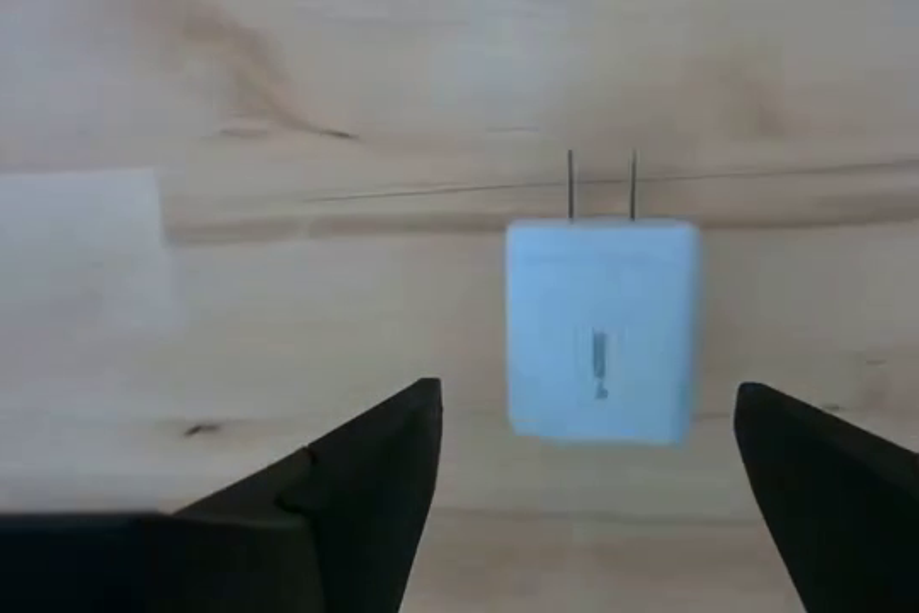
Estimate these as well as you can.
Q: At what distance from the camera does the white plug adapter at (603,329) appear? Give it in cm. No need to be exact.
A: approximately 11 centimetres
